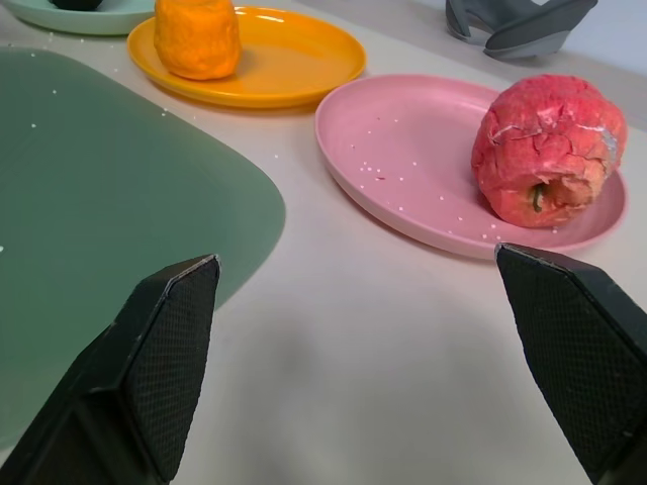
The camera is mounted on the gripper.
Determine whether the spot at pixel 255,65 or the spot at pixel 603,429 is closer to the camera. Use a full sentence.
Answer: Between the spot at pixel 255,65 and the spot at pixel 603,429, the lens is nearest to the spot at pixel 603,429.
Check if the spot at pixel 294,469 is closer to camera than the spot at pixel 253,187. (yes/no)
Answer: Yes
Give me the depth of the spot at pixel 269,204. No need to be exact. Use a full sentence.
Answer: Seen from the camera, the spot at pixel 269,204 lies at a depth of 0.22 m.
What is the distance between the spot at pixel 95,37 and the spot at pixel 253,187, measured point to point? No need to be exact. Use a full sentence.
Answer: The real-world distance between the spot at pixel 95,37 and the spot at pixel 253,187 is approximately 0.27 m.
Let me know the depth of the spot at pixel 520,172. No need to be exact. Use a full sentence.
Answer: The distance from the camera to the spot at pixel 520,172 is 0.20 m.
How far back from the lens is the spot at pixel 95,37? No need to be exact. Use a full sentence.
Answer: The scene depth at the spot at pixel 95,37 is 0.36 m.
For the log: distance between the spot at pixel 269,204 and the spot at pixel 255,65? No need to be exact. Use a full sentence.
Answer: The distance of the spot at pixel 269,204 from the spot at pixel 255,65 is about 0.18 m.
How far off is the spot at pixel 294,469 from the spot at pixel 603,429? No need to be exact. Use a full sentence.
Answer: As the crow flies, the spot at pixel 603,429 to the spot at pixel 294,469 is 0.09 m.
